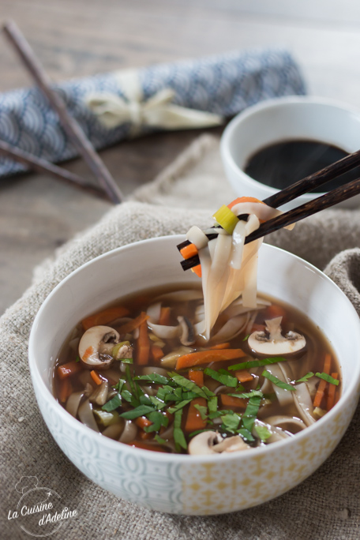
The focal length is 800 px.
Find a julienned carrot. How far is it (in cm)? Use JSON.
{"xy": [208, 357], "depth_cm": 41.9}
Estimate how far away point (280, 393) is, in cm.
40.0
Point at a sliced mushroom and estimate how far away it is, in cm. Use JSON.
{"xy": [215, 444], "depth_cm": 37.1}
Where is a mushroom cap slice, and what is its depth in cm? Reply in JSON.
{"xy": [275, 340], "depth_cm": 42.9}
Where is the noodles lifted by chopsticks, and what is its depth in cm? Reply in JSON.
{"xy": [229, 258], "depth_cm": 41.6}
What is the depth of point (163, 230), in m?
0.497
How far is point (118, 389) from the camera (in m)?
0.403
